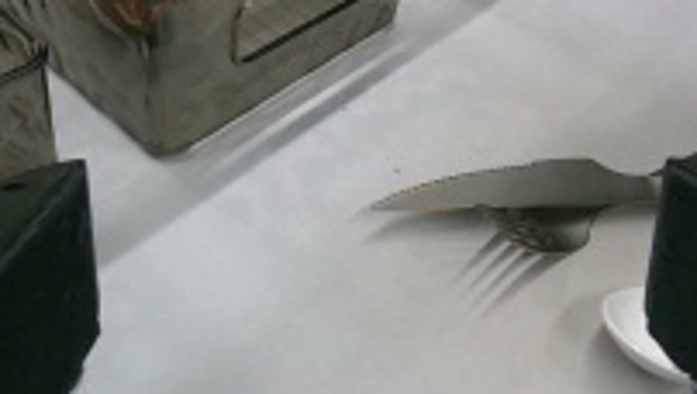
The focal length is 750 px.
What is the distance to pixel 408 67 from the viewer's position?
0.35 metres

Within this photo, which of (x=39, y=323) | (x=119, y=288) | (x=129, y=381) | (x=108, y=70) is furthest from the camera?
(x=108, y=70)

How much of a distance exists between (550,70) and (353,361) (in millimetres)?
188

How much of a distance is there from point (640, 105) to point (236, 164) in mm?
194

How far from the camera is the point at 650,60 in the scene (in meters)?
0.38

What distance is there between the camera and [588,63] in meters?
0.37

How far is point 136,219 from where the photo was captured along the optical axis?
269 millimetres

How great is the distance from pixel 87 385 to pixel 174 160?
0.10 meters

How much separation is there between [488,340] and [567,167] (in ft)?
0.27

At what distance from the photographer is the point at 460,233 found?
290 millimetres

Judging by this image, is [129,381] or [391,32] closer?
[129,381]

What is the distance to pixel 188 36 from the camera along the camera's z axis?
9.79 inches

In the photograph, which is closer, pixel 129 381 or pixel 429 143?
pixel 129 381

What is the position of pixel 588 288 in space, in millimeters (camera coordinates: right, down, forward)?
(88, 33, 282)

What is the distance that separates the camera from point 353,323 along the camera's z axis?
0.841ft

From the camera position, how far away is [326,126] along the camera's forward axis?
0.32m

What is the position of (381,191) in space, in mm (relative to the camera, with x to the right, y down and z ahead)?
(13, -2, 296)

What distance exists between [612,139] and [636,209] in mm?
40

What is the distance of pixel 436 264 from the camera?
27.8 cm

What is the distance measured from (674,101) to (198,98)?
22.9 centimetres

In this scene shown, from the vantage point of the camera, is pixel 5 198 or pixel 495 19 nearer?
pixel 5 198

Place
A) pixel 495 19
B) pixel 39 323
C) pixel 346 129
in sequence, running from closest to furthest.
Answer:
1. pixel 39 323
2. pixel 346 129
3. pixel 495 19

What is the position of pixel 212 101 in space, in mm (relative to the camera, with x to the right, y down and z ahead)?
(-52, -37, 284)
